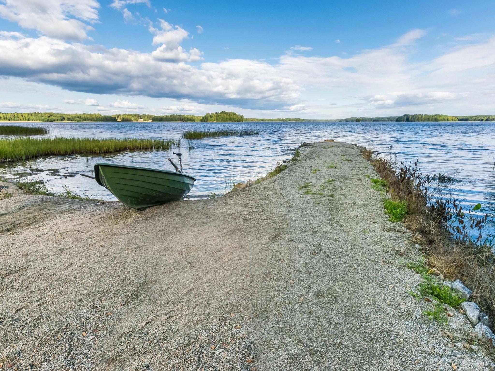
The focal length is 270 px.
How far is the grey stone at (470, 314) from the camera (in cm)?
295.5
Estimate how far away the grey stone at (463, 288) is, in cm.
334.3
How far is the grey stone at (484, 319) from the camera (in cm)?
288.1
